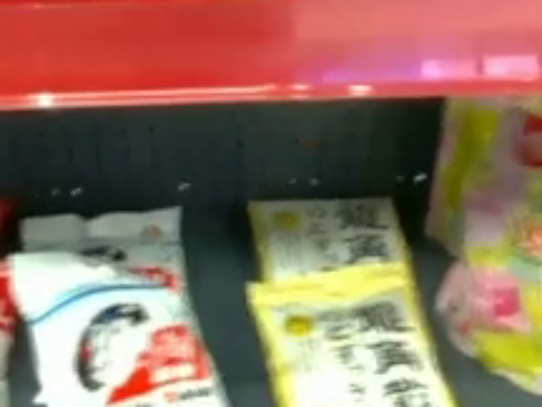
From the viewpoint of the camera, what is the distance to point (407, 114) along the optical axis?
2.359 feet

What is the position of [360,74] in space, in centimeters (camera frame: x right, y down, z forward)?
(2.9, -4.4, 29.4)

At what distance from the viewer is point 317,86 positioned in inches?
11.57

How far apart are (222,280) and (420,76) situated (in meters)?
0.423

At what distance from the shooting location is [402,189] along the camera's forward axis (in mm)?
774

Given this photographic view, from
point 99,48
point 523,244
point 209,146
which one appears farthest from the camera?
point 209,146

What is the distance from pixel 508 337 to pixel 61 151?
15.33 inches

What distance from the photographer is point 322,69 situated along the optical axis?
0.292 meters

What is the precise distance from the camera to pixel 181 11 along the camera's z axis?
0.281m

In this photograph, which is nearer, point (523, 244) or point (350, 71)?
point (350, 71)

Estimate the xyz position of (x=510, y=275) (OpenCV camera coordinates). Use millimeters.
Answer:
(169, 53, 613)

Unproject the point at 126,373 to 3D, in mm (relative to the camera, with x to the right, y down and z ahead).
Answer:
(-104, 121, 574)

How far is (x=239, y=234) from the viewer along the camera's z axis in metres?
0.736

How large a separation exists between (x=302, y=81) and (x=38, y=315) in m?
0.362

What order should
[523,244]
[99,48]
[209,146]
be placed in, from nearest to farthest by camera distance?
[99,48], [523,244], [209,146]

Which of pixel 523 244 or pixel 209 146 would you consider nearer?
pixel 523 244

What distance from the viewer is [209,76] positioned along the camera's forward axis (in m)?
0.289

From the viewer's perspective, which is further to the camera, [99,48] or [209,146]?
[209,146]

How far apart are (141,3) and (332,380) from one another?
39.9 cm

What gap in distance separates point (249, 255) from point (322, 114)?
0.134 m

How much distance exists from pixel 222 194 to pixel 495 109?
242 mm

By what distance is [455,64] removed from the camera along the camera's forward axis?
0.972 feet

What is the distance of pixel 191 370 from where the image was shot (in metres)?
0.579
